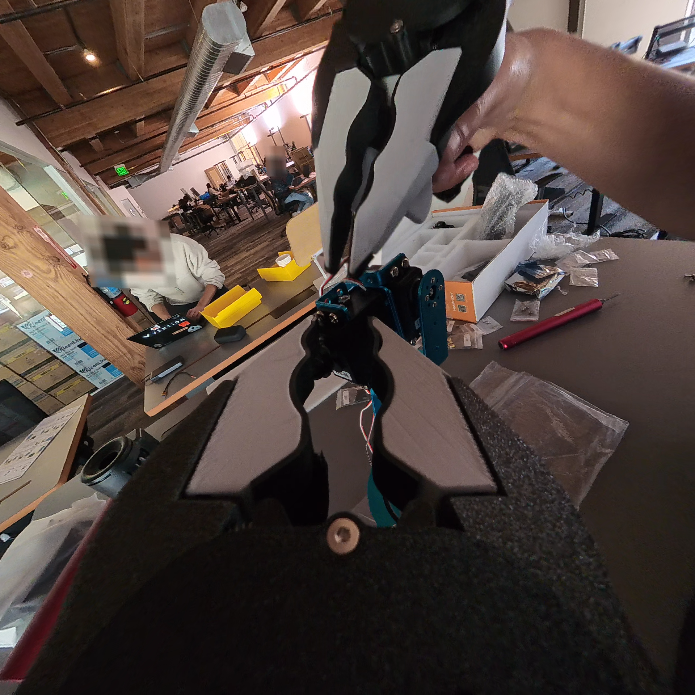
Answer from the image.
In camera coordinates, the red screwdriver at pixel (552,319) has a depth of 17.9 inches.
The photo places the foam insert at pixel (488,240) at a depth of 25.0 inches.
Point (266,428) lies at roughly 3.0 inches from the camera.
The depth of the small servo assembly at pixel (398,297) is 6.4 inches.
